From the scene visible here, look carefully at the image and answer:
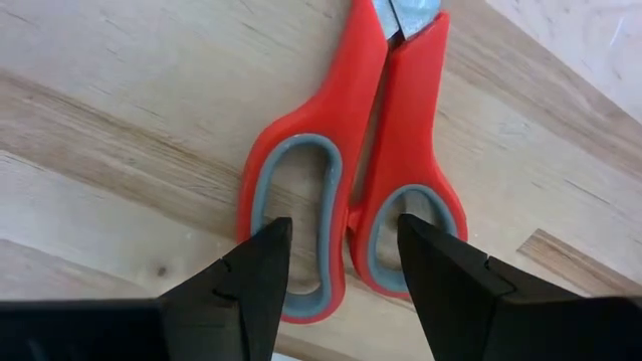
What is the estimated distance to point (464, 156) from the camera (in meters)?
0.101

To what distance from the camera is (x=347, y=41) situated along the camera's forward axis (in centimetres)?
8.2

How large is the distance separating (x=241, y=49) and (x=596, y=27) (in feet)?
0.311

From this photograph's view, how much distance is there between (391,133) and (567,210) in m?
0.073

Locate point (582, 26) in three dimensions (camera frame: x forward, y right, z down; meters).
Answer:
(0.087, 0.070, -0.041)

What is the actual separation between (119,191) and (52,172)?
0.019m

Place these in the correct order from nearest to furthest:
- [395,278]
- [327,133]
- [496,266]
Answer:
[496,266]
[327,133]
[395,278]

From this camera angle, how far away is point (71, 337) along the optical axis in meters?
0.036

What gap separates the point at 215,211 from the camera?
0.103 m

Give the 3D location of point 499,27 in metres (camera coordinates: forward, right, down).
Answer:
(0.086, 0.047, -0.040)

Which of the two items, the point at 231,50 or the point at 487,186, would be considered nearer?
the point at 231,50

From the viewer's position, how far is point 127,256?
10.8cm

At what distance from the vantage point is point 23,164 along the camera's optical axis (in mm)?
92

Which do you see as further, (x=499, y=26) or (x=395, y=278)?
(x=395, y=278)

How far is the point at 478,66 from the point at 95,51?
3.97 inches

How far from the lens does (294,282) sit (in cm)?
11.7

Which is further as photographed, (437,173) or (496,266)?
(437,173)

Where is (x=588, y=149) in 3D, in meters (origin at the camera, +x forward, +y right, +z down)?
(0.103, 0.085, -0.010)

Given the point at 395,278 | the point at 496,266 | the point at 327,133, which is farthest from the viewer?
the point at 395,278

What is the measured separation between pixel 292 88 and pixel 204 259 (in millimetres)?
65

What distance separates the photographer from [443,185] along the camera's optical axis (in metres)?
0.101

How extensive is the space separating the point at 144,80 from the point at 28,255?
0.241 ft

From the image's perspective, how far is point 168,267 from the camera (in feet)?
0.364
